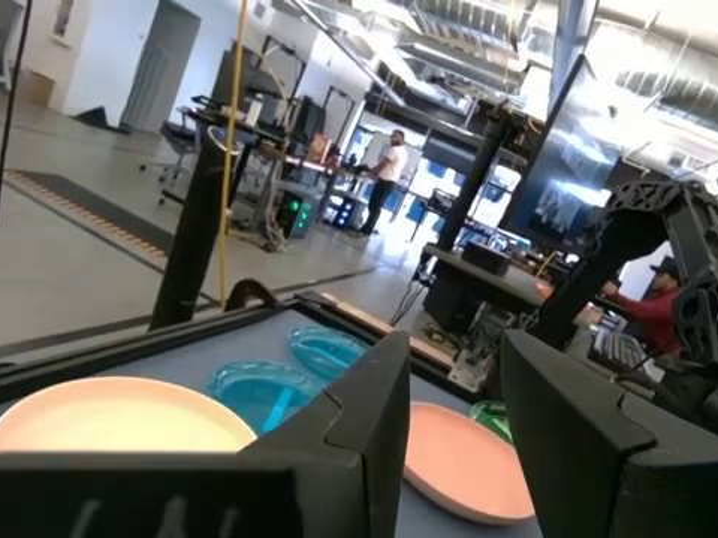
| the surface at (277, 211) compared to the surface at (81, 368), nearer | The surface at (81, 368) |
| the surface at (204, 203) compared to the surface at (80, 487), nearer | The surface at (80, 487) |
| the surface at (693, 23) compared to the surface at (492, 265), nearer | The surface at (492, 265) |
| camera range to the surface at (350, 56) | 4.99 m |
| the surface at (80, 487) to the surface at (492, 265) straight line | 1.30 m |
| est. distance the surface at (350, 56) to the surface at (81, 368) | 5.07 m |
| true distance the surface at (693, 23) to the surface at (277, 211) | 3.84 m |
